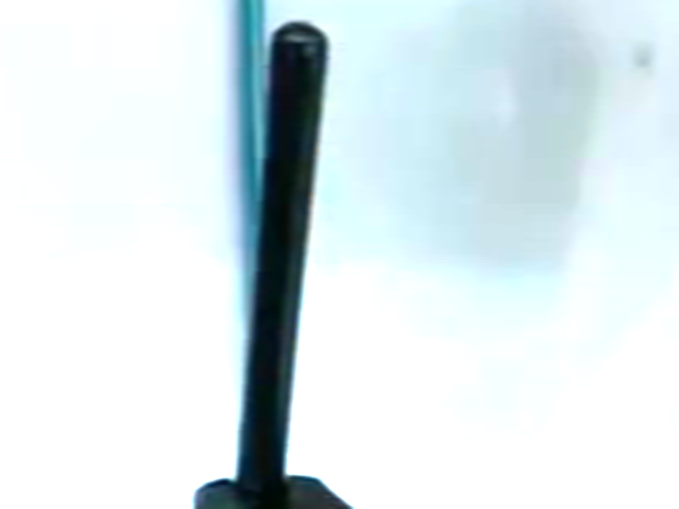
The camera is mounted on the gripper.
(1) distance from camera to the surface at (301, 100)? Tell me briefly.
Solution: It's 9.3 cm away.
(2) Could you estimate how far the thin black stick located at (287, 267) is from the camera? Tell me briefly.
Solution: That's 9.5 cm.
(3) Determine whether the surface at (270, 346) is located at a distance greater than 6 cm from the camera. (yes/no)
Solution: yes
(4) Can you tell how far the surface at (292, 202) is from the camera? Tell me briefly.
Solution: The camera is 9.4 cm from the surface at (292, 202).
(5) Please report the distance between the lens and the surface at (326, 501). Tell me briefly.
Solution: Estimated at 9.7 cm.
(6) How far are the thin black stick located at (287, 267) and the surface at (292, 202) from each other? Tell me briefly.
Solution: They're about 0.7 cm apart.
